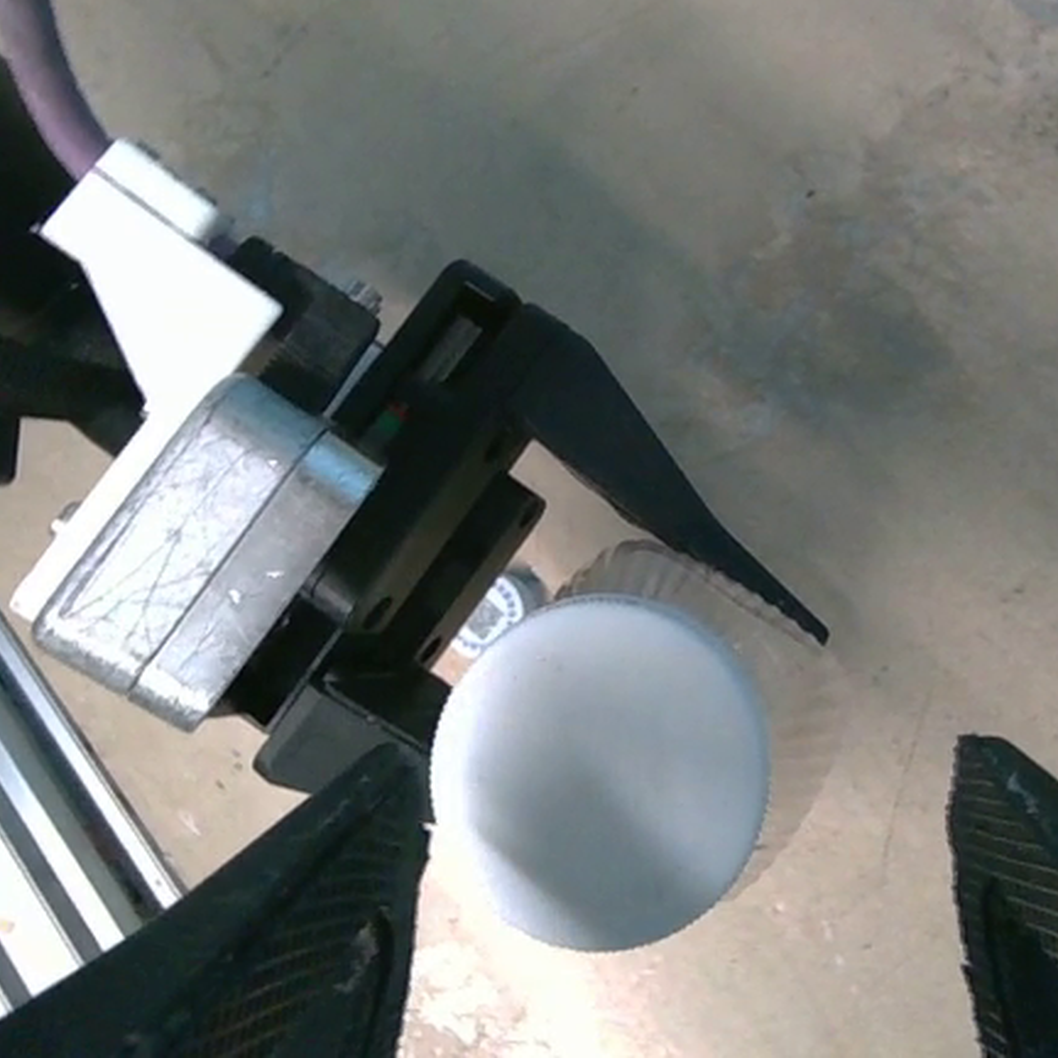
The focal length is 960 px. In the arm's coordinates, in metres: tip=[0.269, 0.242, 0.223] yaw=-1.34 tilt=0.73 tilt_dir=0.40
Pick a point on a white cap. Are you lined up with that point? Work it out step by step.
White cap: at (601, 780)
Spot straight below the gripper: (705, 780)
Error right in the image ≈ -0.012 m
Error up in the image ≈ 0.001 m
Image right, in the arm's axes = (cos(yaw), sin(yaw)) = (cos(-1.34), sin(-1.34)) = (0.229, -0.973)
Image up, in the arm's axes = (-sin(yaw), cos(yaw)) = (0.973, 0.229)
Move = error right × image right + error up × image up = -0.012 × (0.229, -0.973) + 0.001 × (0.973, 0.229) = (-0.002, 0.012) m
Goal = tip + move = (0.269, 0.242) + (-0.002, 0.012) = (0.267, 0.254) m
Distance to move = √((-0.002)² + 0.012²) = 0.012 m
Lined up (within 0.02 m)? 0.012 < 0.02, so yes
